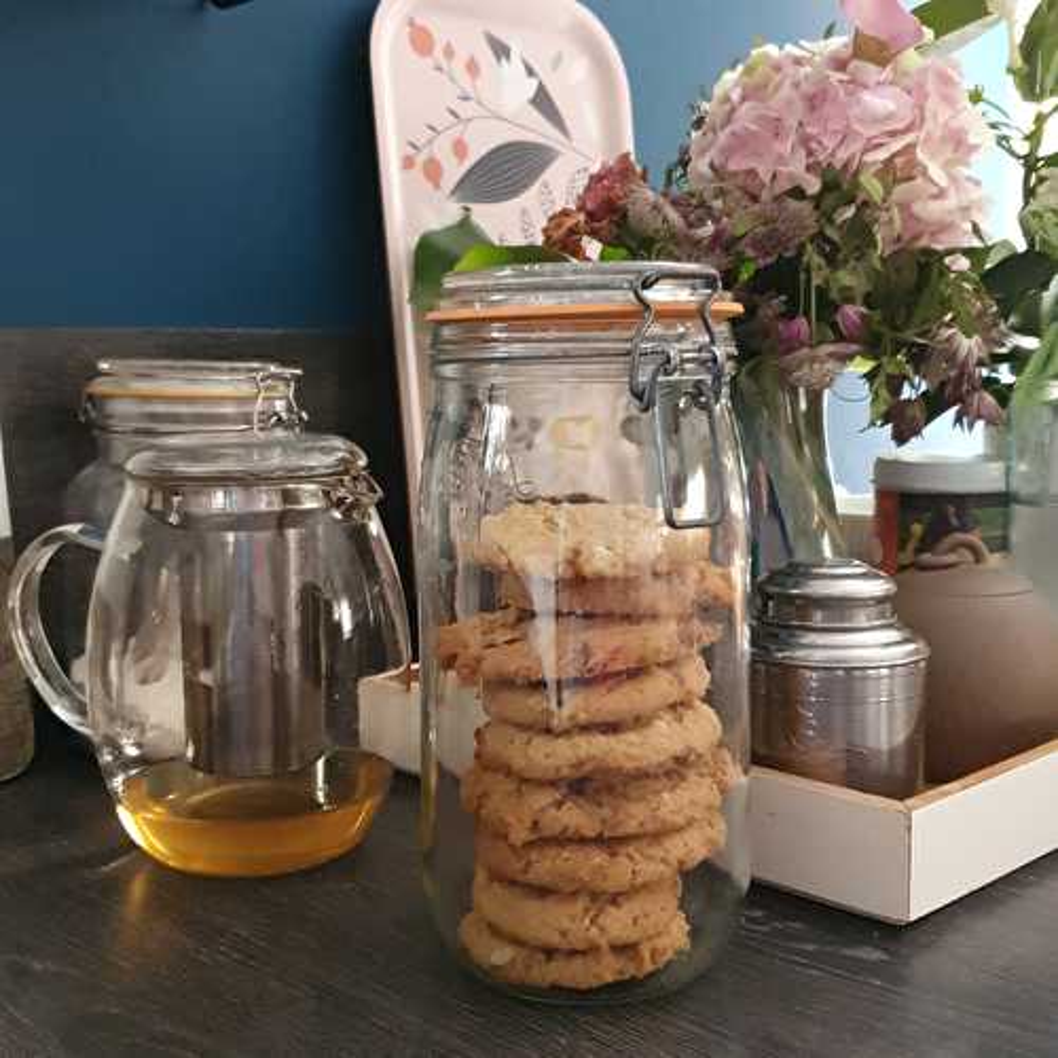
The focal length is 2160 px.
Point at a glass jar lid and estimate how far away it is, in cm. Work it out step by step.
Pixel: (582, 293)
Edge pixels: (441, 297), (737, 303)
Size in pixels = sqrt((737 - 441)^2 + (303 - 297)^2) = 296 px
True size ≈ 10.3 cm
Depth = focal length * true size / size in pixels = 2160 * 10.3 / 296 = 75.2 cm
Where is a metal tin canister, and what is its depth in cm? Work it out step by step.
Pixel: (838, 680)
Edge pixels: (805, 563), (870, 792)
Size in pixels = sqrt((870 - 805)^2 + (792 - 563)^2) = 238 px
True size ≈ 9.5 cm
Depth = focal length * true size / size in pixels = 2160 * 9.5 / 238 = 86.2 cm
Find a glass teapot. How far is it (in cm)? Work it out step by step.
Pixel: (233, 648)
Edge pixels: (229, 441), (233, 872)
Size in pixels = sqrt((233 - 229)^2 + (872 - 441)^2) = 431 px
True size ≈ 17.8 cm
Depth = focal length * true size / size in pixels = 2160 * 17.8 / 431 = 89.2 cm
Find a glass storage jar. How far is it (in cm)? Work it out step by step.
Pixel: (582, 631)
Edge pixels: (582, 269), (589, 999)
Size in pixels = sqrt((589 - 582)^2 + (999 - 269)^2) = 730 px
True size ≈ 25.6 cm
Depth = focal length * true size / size in pixels = 2160 * 25.6 / 730 = 75.7 cm
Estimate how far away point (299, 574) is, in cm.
89.3
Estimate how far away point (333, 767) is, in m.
0.90
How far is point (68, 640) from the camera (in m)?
1.07
